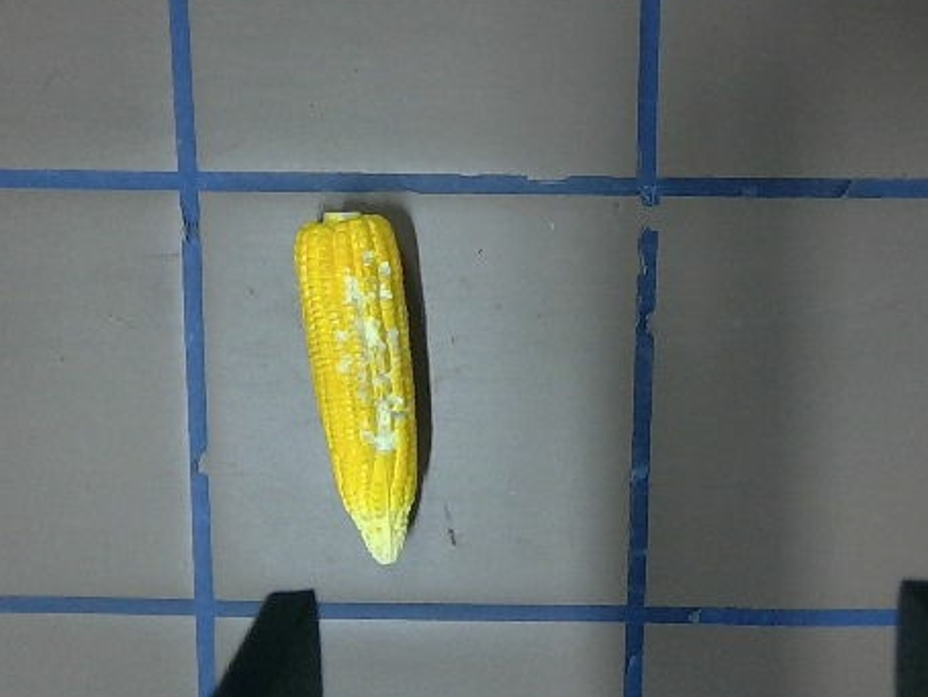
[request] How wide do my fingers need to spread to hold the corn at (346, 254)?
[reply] Approx. 5.0 centimeters.
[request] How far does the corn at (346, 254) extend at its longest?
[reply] Approx. 19.0 centimeters.
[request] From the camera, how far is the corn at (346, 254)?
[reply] Approx. 46.6 centimeters.
